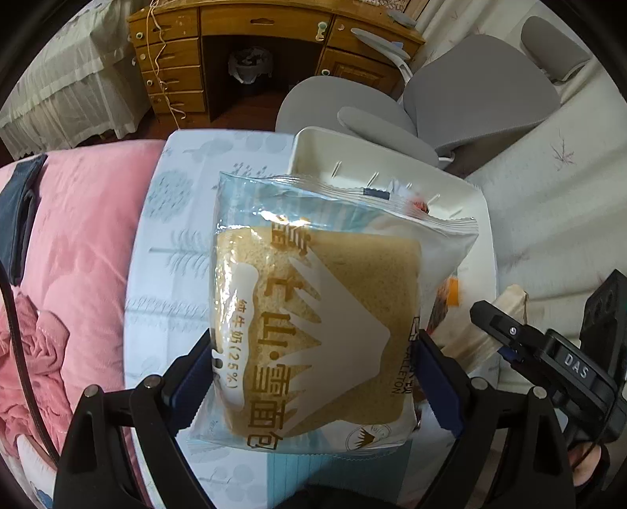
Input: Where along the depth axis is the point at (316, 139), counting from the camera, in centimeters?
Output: 29.3 cm
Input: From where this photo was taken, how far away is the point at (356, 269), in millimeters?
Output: 93 mm
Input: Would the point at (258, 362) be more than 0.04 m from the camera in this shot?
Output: yes
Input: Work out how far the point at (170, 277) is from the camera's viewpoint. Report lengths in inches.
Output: 10.9 in
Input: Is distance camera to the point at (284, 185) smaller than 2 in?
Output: no
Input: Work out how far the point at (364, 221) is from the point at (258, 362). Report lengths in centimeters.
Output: 7.0 cm
